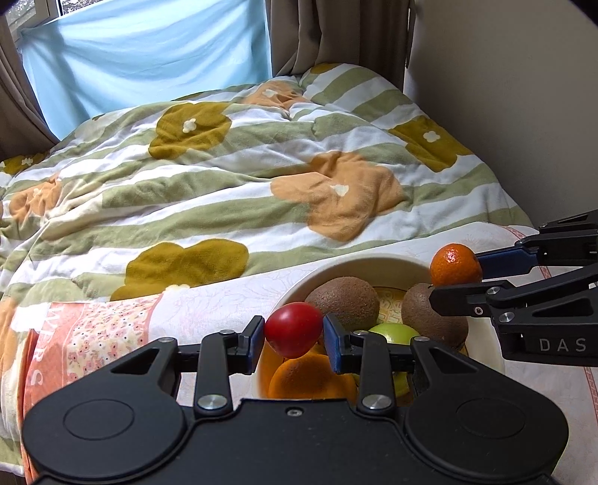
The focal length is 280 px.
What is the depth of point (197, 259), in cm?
49.4
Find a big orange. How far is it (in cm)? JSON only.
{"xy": [455, 265], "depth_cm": 14.8}
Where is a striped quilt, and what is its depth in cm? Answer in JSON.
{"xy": [237, 181], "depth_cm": 60.9}
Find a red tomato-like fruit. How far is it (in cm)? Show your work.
Pixel: (293, 329)
Endpoints: (273, 349), (315, 307)
Apparent span = sqrt((315 - 273)^2 + (349 - 307)^2) = 59 px
Real span ≈ 3.4 cm
Depth = focal length * real span / apparent span = 280 * 3.4 / 59 = 16.1 cm
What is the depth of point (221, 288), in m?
0.28
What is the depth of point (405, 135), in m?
0.72
